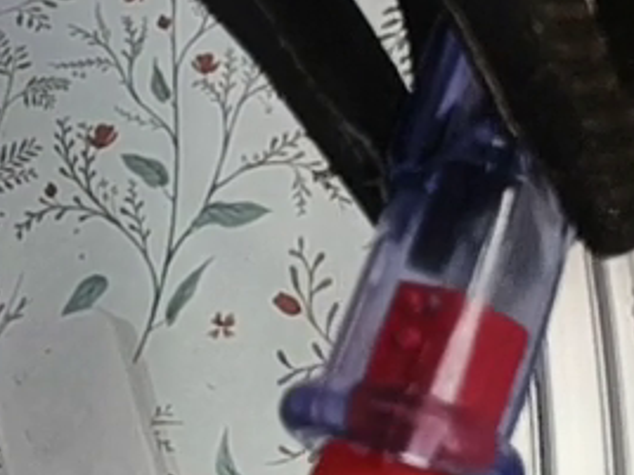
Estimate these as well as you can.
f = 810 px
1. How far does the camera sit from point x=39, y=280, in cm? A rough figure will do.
30 centimeters
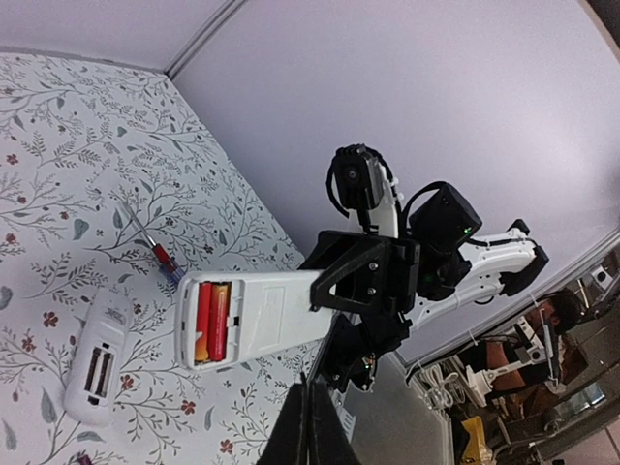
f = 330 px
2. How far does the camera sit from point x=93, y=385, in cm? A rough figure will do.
22 centimeters
